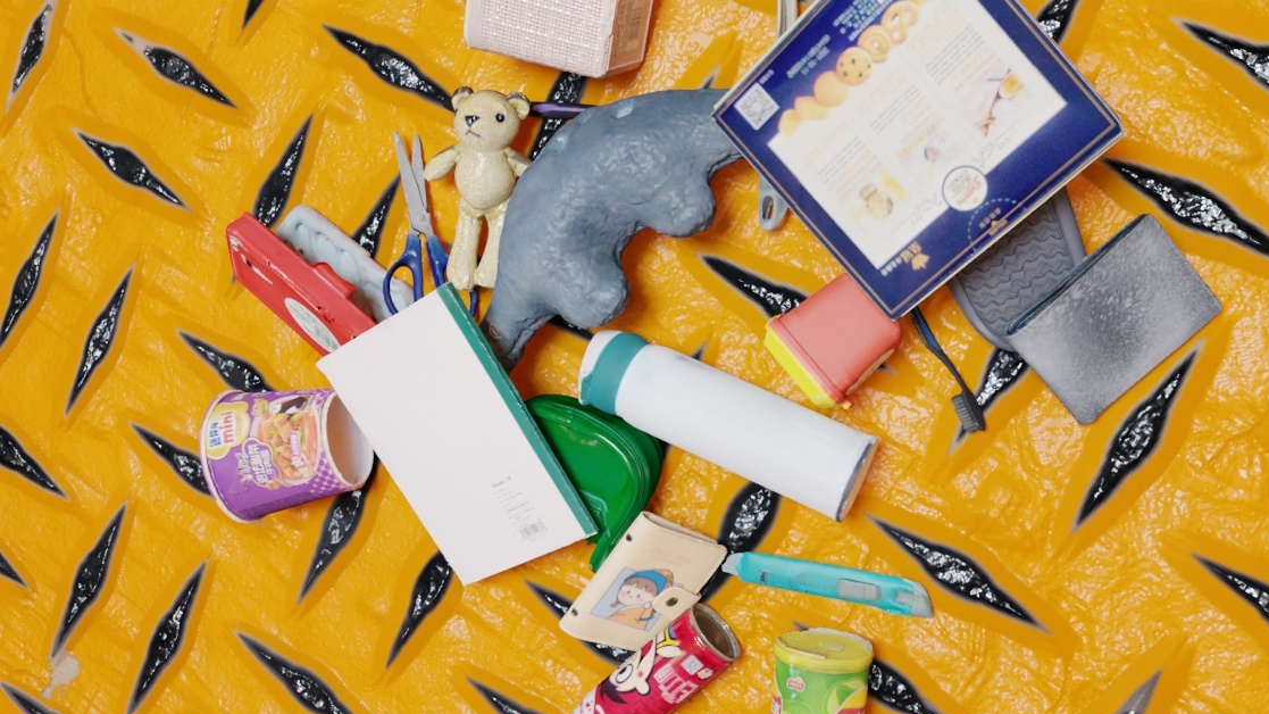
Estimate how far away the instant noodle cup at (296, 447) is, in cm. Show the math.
Opposite edges: (199, 453), (373, 453)
Actual size across the line of sight ≈ 14.1 cm
Apparent size = 373 - 199 = 174 px
Focal length ≈ 1040 px
Distance = focal length · actual size / apparent size = 1040 · 14.1 / 174 = 84.3 cm
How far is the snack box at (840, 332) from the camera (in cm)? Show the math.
Opposite edges: (871, 299), (793, 379)
Actual size across the line of sight ≈ 7.8 cm
Apparent size = √((871 - 793)² + (379 - 299)²) = 112 px
Distance = focal length · actual size / apparent size = 1040 · 7.8 / 112 = 72.4 cm
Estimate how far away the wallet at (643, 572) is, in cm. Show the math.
Opposite edges: (689, 529), (603, 644)
Actual size across the line of sight ≈ 10.8 cm
Apparent size = √((689 - 603)² + (644 - 529)²) = 144 px
Distance = focal length · actual size / apparent size = 1040 · 10.8 / 144 = 78.0 cm
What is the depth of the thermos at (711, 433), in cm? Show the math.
Opposite edges: (583, 356), (862, 482)
Actual size across the line of sight ≈ 22.5 cm
Apparent size = √((862 - 583)² + (482 - 356)²) = 306 px
Distance = focal length · actual size / apparent size = 1040 · 22.5 / 306 = 76.5 cm
